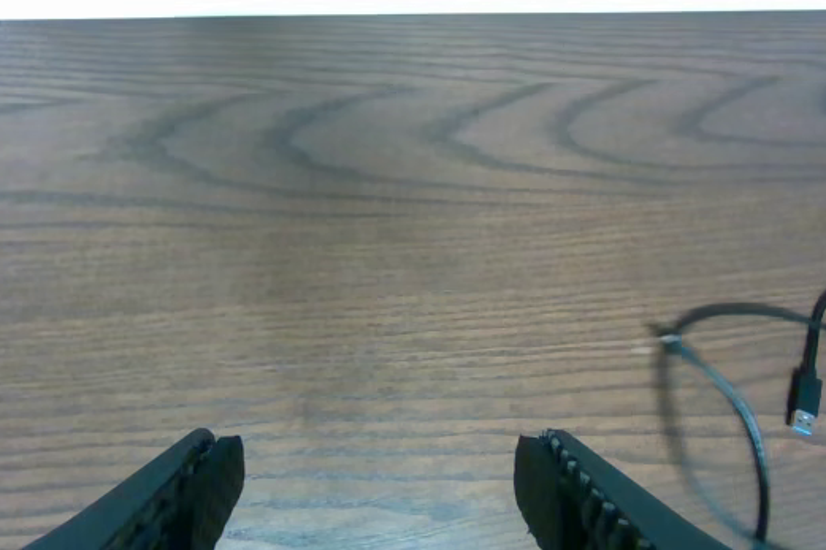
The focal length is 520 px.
Prompt: fingertips to the plug at <806, 382>, forward component along the approach axis only, in inches?
Response: 8.4 in.

Prompt: Please report the left/right offset of the plug at <806, 382> from the gripper. I need it in inches.
Response: 11.5 in to the right.

